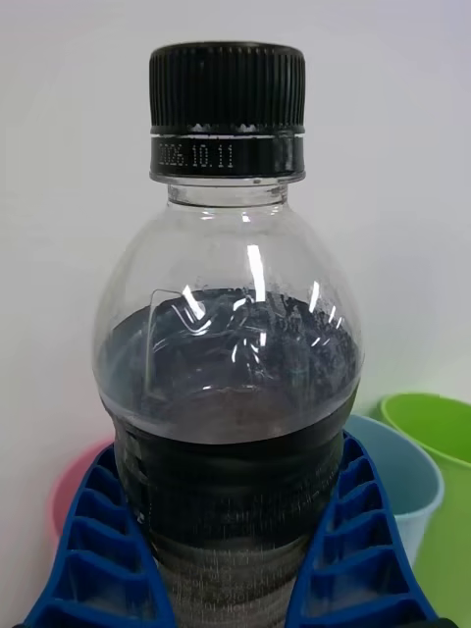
Give the depth of the spot at (433,137) relative to the camera. Give it in cm. Round it. Answer in a sentence. The spot at (433,137) is at a depth of 40 centimeters.
Work out how far the spot at (135,126) is from the camera's viewpoint. Give it in cm. Round it. Answer in a sentence. The scene depth at the spot at (135,126) is 30 centimeters.
the spot at (443,368) vs the spot at (113,203), which is further away
Answer in a sentence. Measured from the camera, the farther of the spot at (443,368) and the spot at (113,203) is the spot at (443,368).
From this vantage point, how far off is the spot at (322,72), in cm? Round it. Answer in a sentence. Seen from the camera, the spot at (322,72) lies at a depth of 34 centimeters.
depth from camera for the spot at (433,438)
Give it in cm. Round it. Answer in a sentence. The spot at (433,438) lies at roughly 49 centimeters from the camera.
So how far away from us is the spot at (58,341) in this picture, in cm? Round it. Answer in a sentence. Relative to the camera, the spot at (58,341) sits at a depth of 32 centimeters.
